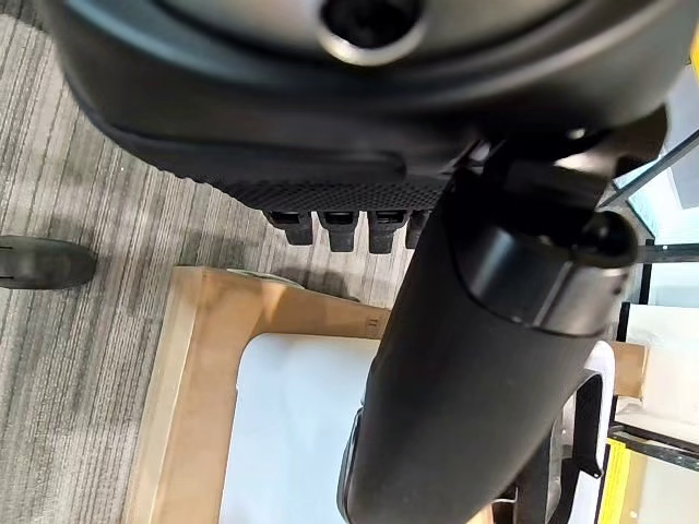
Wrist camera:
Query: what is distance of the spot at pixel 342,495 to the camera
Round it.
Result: 12 cm
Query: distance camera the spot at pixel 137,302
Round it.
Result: 50 cm
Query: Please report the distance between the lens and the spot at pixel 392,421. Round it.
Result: 9 cm
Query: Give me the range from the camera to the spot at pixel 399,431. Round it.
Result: 9 cm
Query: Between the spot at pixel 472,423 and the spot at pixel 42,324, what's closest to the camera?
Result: the spot at pixel 472,423
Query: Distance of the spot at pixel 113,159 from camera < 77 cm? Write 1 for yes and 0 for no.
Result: 1
